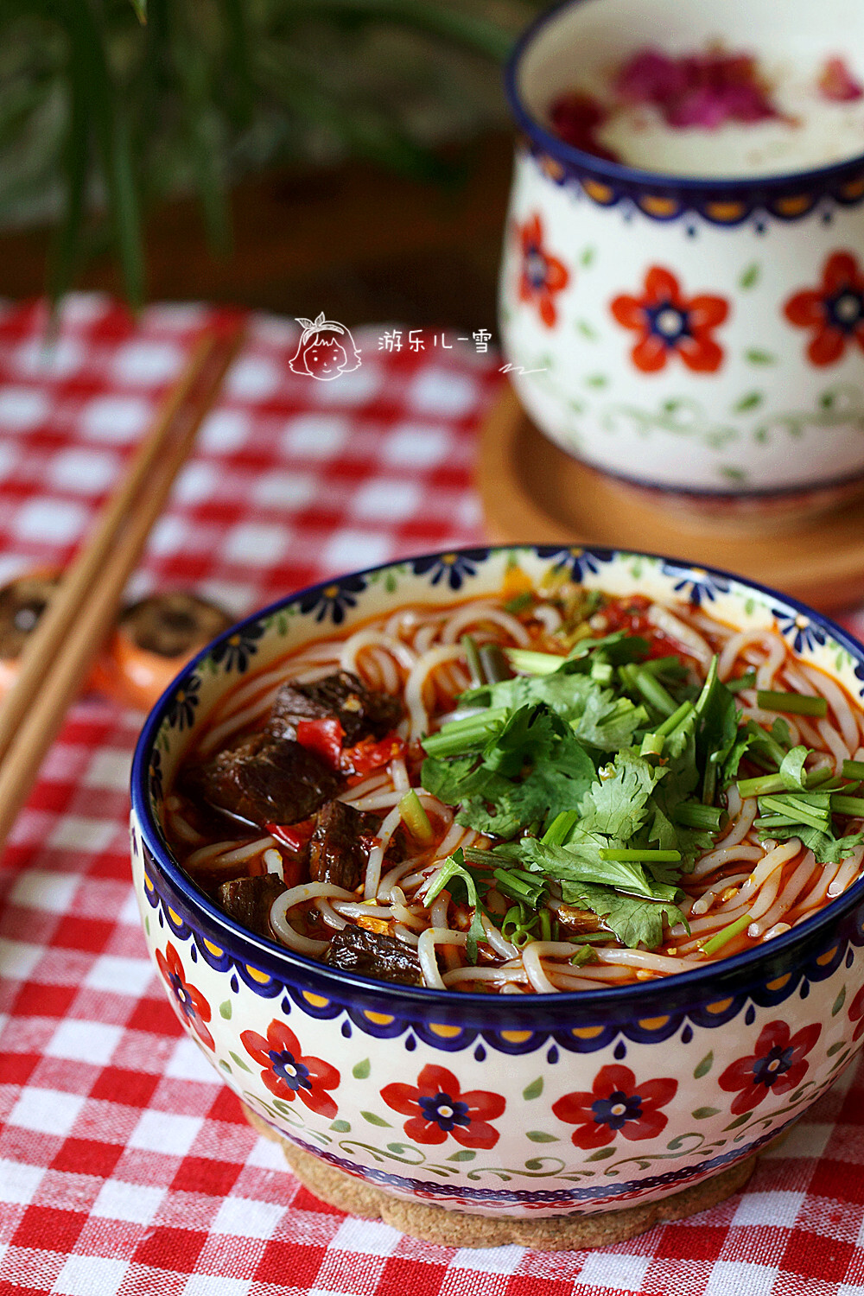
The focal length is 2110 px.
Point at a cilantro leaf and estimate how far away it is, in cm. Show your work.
Location: (586, 862)
Edge pixels: (522, 844), (648, 880)
Size in pixels = √((648 - 522)² + (880 - 844)²) = 131 px
Actual size ≈ 2.8 cm
Depth = focal length · actual size / size in pixels = 2110 · 2.8 / 131 = 45.1 cm
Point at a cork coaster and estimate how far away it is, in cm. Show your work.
Location: (500, 1226)
Edge pixels: (302, 1184), (741, 1187)
Size in pixels = √((741 - 302)² + (1187 - 1184)²) = 439 px
Actual size ≈ 9.7 cm
Depth = focal length · actual size / size in pixels = 2110 · 9.7 / 439 = 46.6 cm
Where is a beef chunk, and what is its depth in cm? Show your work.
Location: (264, 780)
Edge pixels: (186, 778), (339, 783)
Size in pixels = √((339 - 186)² + (783 - 778)²) = 153 px
Actual size ≈ 3.6 cm
Depth = focal length · actual size / size in pixels = 2110 · 3.6 / 153 = 49.6 cm
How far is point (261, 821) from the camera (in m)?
0.49
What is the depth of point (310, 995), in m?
0.41
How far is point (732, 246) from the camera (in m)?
0.59
